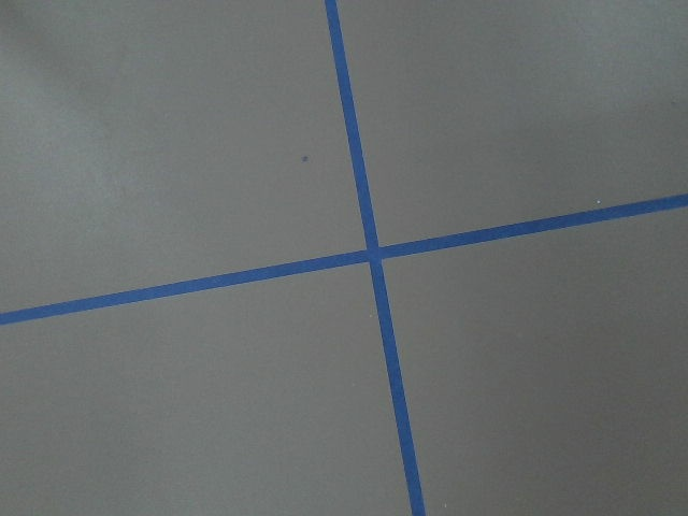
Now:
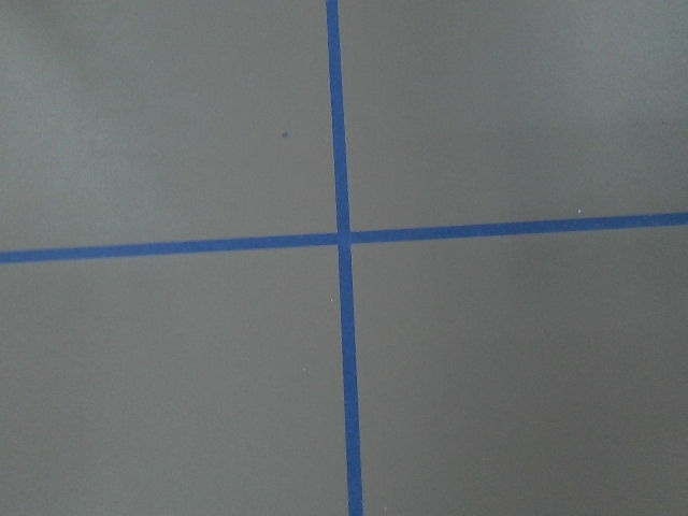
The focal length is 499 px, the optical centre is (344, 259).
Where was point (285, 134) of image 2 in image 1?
[305, 160]
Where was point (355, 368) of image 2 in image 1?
[400, 377]
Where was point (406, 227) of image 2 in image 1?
[433, 237]
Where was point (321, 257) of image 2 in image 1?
[355, 275]
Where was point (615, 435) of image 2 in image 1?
[653, 414]
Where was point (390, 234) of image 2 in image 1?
[418, 246]
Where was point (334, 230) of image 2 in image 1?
[364, 247]
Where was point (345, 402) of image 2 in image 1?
[395, 410]
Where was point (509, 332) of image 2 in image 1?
[542, 327]
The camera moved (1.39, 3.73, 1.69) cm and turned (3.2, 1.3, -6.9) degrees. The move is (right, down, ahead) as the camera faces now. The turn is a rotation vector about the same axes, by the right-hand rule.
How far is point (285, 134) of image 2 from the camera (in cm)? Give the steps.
In image 1: (305, 160)
Lens distortion: small
Without the rotation = (305, 160) rotated by (-3.2, -1.3, 6.9) degrees = (304, 184)
Shift in y = 184 - 134 = 50 px
Pixels from centre = 184 - 259 = -75 px
Depth = (focal length * move down - pixels from centre * move ahead) / shift = (499 * 3.73 - (-75) * 1.69) / 50 = (1861.27 - (-126.75)) / 50 = 1988.02 / 50 = 39.8 cm
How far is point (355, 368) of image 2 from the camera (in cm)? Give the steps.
In image 1: (400, 377)
Lens distortion: small
Without the rotation = (400, 377) rotated by (-3.2, -1.3, 6.9) degrees = (373, 412)
Shift in y = 412 - 368 = 44 px
Pixels from centre = 412 - 259 = 153 px
Depth = (focal length * move down - pixels from centre * move ahead) / shift = (499 * 3.73 - 153 * 1.69) / 44 = (1861.27 - 258.57) / 44 = 1602.7 / 44 = 36.4 cm
